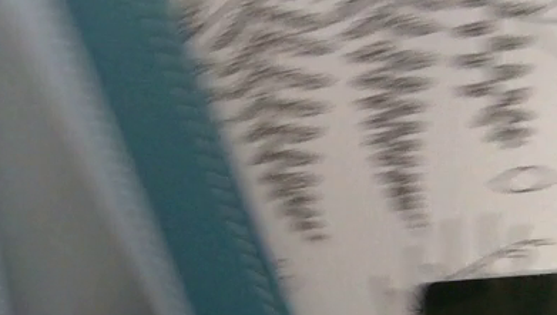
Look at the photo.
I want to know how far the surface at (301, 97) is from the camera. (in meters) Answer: approx. 0.110 m
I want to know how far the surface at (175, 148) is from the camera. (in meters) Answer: approx. 0.107 m
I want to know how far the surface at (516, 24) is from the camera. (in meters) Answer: approx. 0.114 m
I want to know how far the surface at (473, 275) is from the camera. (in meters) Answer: approx. 0.111 m
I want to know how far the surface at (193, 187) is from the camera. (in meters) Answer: approx. 0.106 m
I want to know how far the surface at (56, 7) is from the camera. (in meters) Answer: approx. 0.106 m
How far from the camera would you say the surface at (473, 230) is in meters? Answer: approx. 0.111 m
